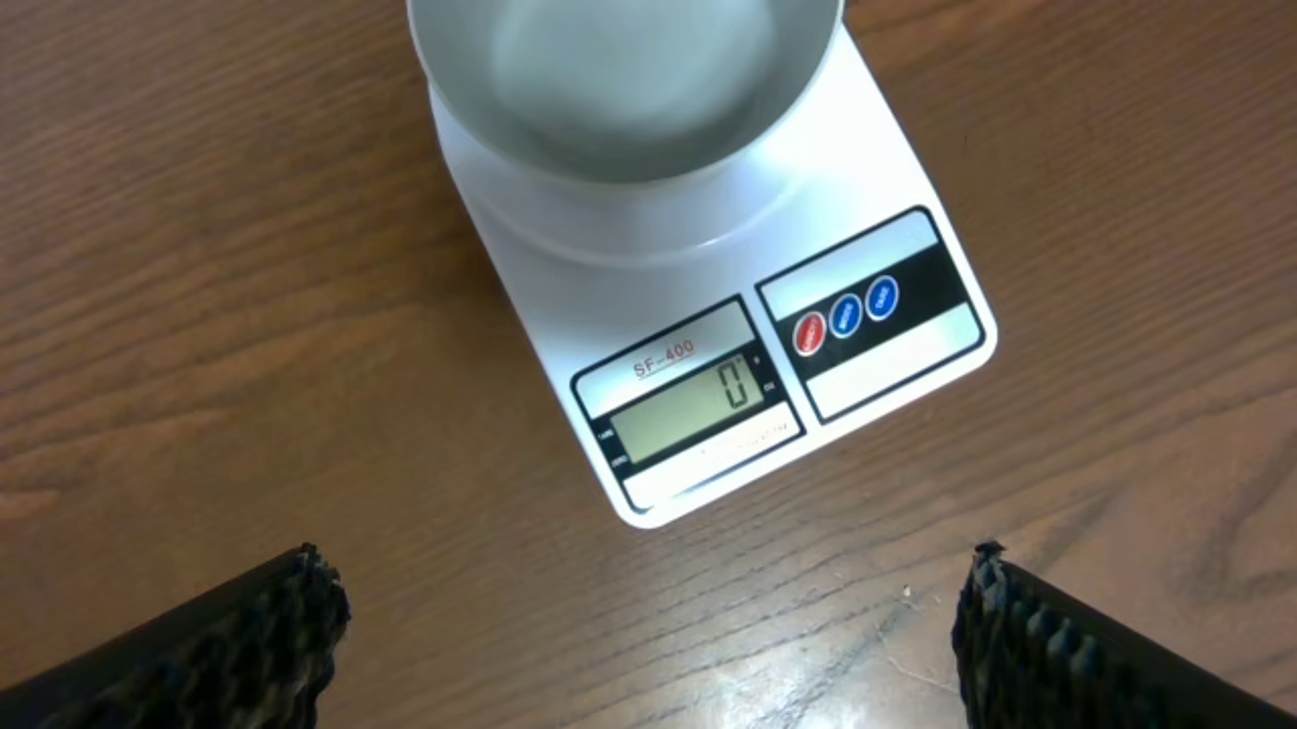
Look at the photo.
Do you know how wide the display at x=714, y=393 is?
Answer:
about 19 mm
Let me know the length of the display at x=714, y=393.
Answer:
about 51 mm
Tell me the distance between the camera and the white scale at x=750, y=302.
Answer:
about 232 mm
